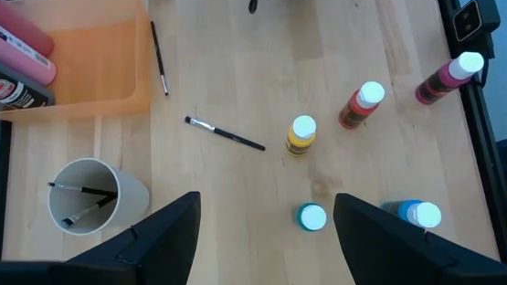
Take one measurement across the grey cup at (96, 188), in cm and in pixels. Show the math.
Physical size ≈ 8.7 cm
Opposite edges: (91, 158), (103, 227)
Size in the image = √((103 - 91)² + (227 - 158)²) = 70 px
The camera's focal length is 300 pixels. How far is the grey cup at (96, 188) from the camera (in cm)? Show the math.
Depth = focal length × physical size / size in the image = 300 × 8.7 / 70 = 37.3 cm
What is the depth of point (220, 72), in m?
0.47
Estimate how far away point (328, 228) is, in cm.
41.3
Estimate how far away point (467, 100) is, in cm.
43.2
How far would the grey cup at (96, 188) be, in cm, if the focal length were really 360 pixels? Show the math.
Depth = focal length × physical size / size in the image = 360 × 8.7 / 70 = 44.7 cm
